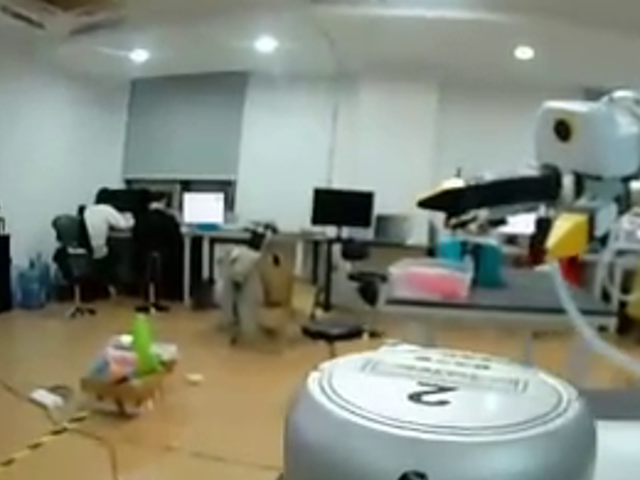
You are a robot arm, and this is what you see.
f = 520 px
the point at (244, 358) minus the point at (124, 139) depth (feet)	-7
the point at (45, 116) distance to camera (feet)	15
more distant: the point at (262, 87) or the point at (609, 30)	point at (262, 87)
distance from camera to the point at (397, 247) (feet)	15
